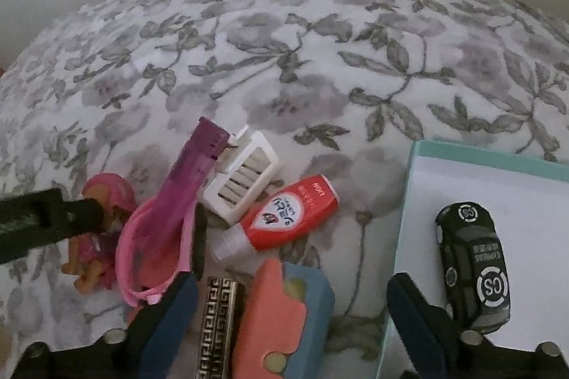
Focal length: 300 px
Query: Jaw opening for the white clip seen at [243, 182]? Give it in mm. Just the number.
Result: 52
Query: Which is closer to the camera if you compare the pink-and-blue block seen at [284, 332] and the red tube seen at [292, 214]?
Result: pink-and-blue block
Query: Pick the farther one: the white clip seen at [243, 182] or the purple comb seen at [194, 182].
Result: white clip
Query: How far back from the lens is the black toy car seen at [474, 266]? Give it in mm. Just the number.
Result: 119
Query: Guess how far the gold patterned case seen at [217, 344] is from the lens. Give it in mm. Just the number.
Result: 132
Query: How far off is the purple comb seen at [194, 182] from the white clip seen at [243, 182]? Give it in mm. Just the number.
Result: 36
